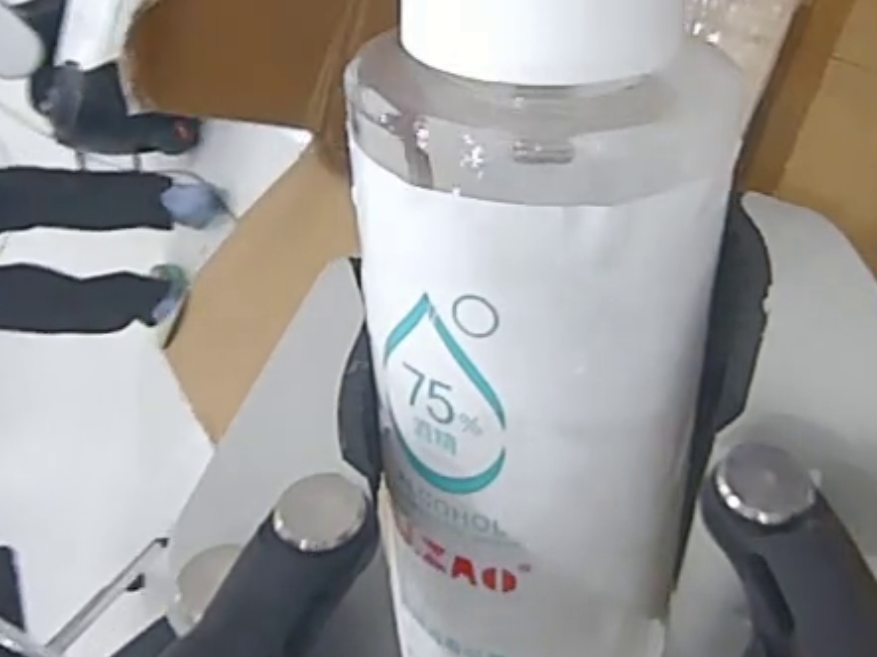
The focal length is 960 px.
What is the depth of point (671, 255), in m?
0.095
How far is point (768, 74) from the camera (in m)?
0.429
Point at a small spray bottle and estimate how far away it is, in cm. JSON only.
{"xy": [538, 131], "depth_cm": 8.7}
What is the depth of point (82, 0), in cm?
220.1
